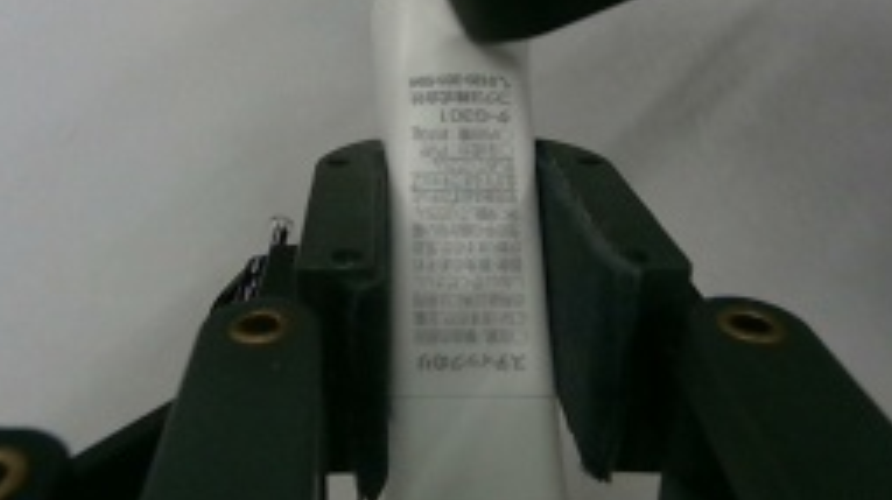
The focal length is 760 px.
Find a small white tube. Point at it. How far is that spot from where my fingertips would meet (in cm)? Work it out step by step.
Where the fingertips would meet: pixel (459, 204), depth ≈ 11.4 cm
Small white tube: pixel (473, 424), depth ≈ 7.9 cm
Forward = object depth − fingertip depth = 7.9 − 11.4 = -3.5 cm
Right of the fingertips ≈ -0.1 cm
Down from the fingertips ≈ 2.1 cm
Distance = √(forward² + right² + down²) = √((-3.5)² + (-0.1)² + 2.1²) = 4.1 cm
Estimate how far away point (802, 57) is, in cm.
20.6
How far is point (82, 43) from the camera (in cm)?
21.5
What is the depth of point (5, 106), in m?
0.20
